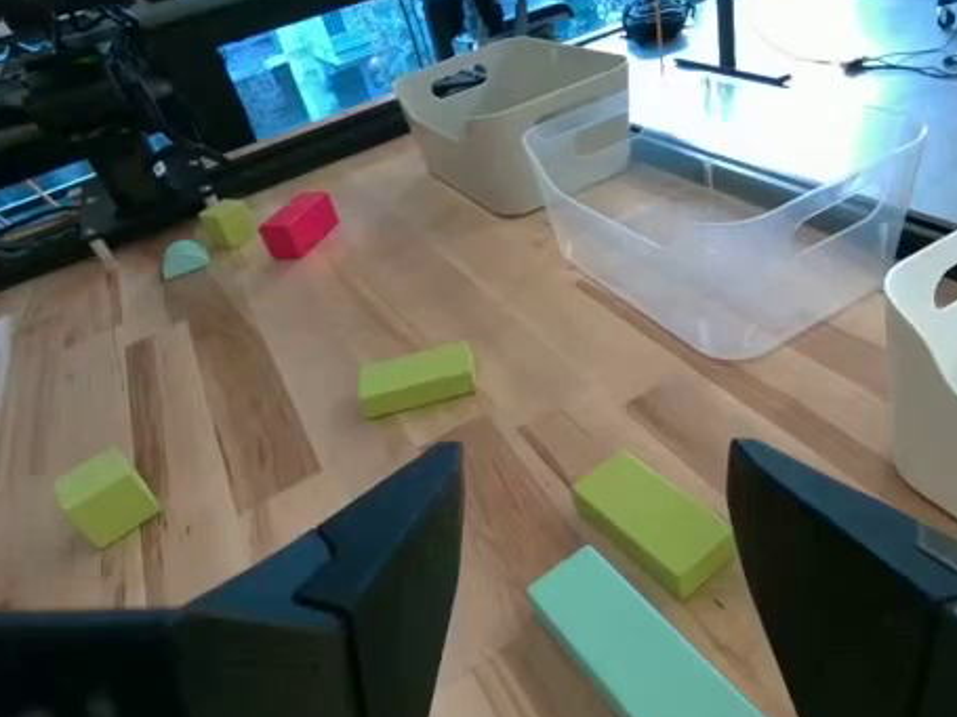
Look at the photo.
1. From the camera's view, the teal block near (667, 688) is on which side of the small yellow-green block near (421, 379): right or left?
right
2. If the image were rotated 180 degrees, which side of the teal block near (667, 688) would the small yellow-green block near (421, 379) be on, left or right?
right
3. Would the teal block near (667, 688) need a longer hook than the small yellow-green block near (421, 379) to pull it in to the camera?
no
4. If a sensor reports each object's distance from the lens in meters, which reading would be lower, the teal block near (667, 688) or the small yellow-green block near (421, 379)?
the teal block
